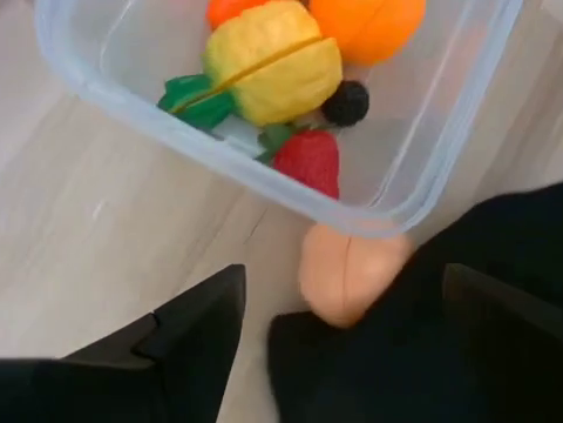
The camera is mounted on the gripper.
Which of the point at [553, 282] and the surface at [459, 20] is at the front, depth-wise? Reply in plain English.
The point at [553, 282], by the look of it.
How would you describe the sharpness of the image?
The image is somewhat soft and blurry.
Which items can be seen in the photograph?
Clear plastic container, toy fruit, peach-coloured object, black gripper, dark fabric-like object
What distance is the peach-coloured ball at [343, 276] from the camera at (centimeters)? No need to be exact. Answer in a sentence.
I'd say 15 centimetres.
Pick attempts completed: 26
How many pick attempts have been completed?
A total of 26 pick attempts have been completed.
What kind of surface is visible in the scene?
The surface is pale and light brown, with a faint wood-like grain.
